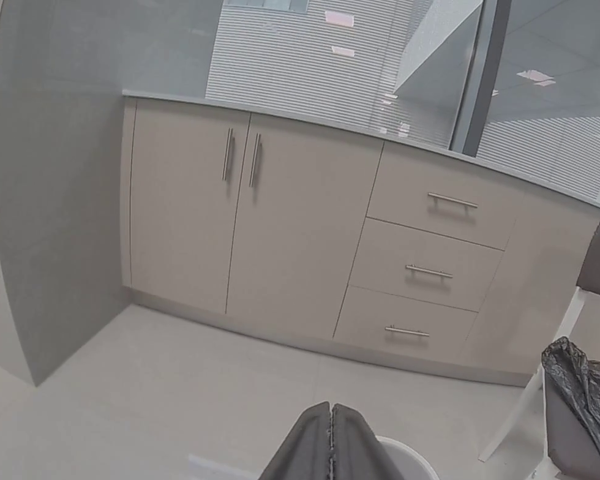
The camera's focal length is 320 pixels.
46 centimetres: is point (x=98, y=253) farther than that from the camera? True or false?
true
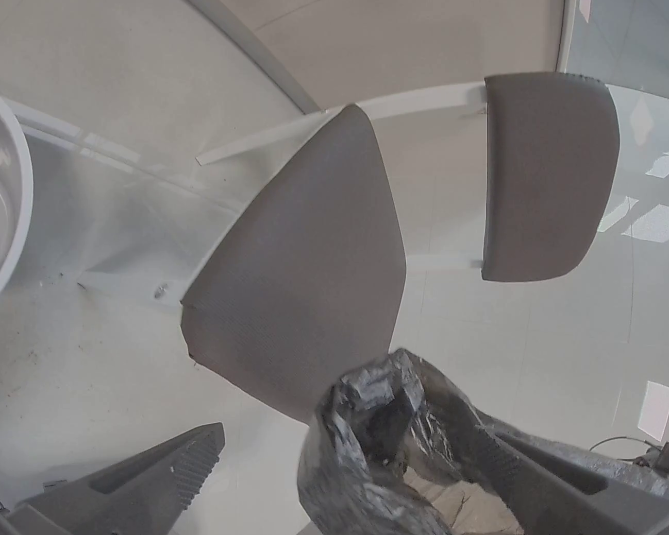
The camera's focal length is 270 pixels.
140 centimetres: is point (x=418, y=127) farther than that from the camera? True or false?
false
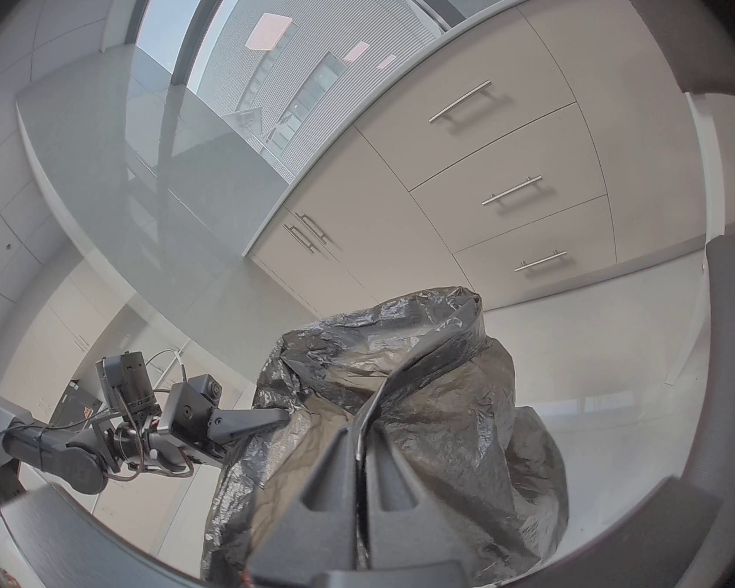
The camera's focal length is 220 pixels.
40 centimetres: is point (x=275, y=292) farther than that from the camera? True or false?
true
